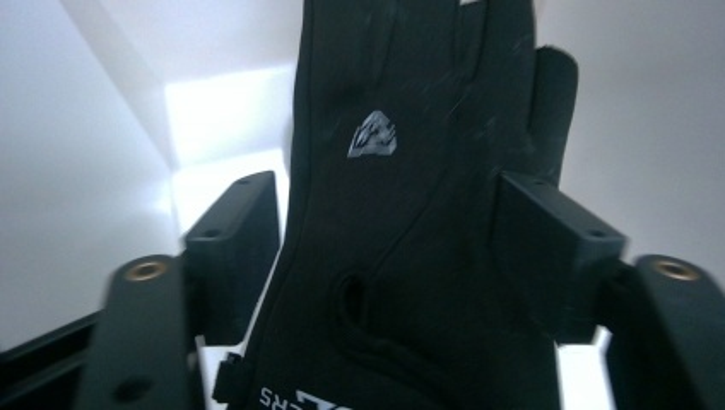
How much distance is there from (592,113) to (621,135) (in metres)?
0.022

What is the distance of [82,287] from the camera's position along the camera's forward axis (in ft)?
0.628

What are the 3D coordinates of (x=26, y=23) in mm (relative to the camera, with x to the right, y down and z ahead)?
(-213, -115, 234)

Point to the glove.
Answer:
[411, 224]

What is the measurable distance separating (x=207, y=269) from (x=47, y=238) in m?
0.184

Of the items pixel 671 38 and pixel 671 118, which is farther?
pixel 671 38

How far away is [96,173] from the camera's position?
208 mm

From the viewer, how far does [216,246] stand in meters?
0.074

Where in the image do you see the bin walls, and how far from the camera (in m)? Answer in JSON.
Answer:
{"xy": [105, 171], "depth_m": 0.209}

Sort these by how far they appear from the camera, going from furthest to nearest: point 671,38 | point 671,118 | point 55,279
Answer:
point 671,38, point 671,118, point 55,279

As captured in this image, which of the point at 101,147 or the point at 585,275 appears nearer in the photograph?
the point at 585,275

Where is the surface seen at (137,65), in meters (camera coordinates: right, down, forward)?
(-0.140, -0.087, 0.230)

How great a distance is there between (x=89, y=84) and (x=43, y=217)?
85 mm

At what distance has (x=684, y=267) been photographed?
0.070 meters

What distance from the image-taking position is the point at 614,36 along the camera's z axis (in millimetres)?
256

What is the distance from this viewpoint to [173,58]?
0.231 meters

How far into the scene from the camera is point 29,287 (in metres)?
0.190

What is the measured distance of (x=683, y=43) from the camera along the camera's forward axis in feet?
0.842

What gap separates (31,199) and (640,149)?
0.357 metres
